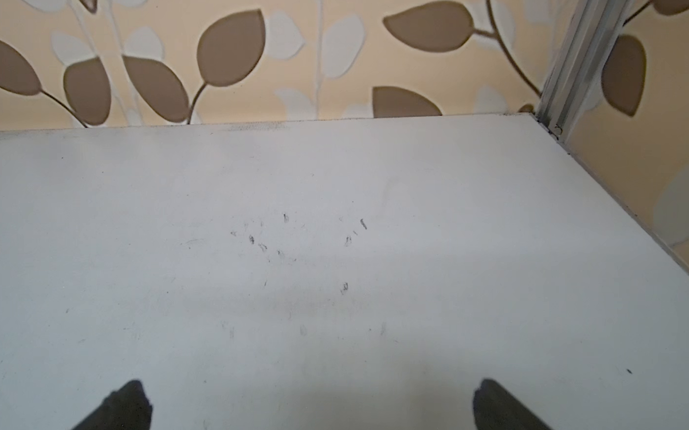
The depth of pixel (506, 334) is 9 inches.
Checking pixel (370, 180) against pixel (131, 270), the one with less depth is pixel (131, 270).
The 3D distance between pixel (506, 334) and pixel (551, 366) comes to 1 inch.
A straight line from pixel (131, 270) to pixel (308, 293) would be 6 inches long.
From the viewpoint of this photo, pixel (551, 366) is 8 inches away.
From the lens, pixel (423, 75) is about 18 inches away.
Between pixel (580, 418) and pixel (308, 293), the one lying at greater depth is pixel (308, 293).
